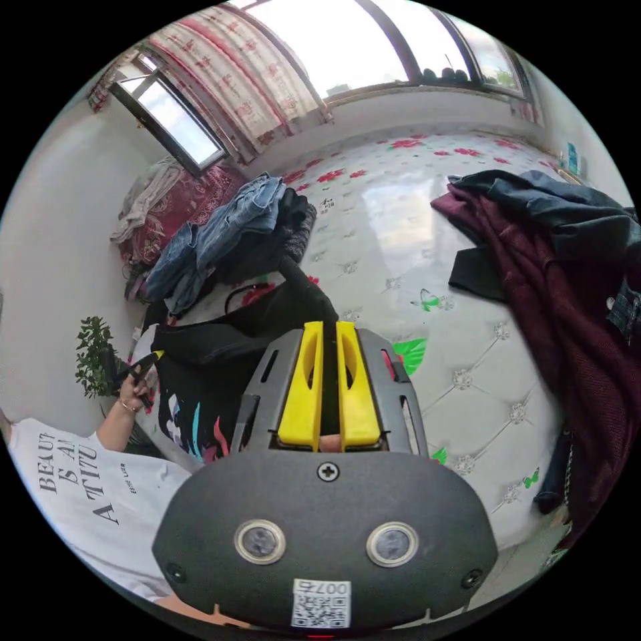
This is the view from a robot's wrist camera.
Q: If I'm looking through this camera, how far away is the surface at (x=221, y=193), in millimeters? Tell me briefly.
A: The camera is separated from the surface at (x=221, y=193) by 1234 millimeters.
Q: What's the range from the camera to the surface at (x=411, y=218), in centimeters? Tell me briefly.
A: The range from the camera to the surface at (x=411, y=218) is 47.0 centimeters.
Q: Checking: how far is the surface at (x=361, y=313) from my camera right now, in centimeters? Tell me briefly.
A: From where the picture was taken, the surface at (x=361, y=313) is about 40.1 centimeters away.
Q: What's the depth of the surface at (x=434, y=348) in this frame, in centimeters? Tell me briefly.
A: Seen from the camera, the surface at (x=434, y=348) lies at a depth of 30.4 centimeters.
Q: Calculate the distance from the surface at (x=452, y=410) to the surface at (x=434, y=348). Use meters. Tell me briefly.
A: The estimated distance from the surface at (x=434, y=348) to the surface at (x=452, y=410) is 0.114 meters.
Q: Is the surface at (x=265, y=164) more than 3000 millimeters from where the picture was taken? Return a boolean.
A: false
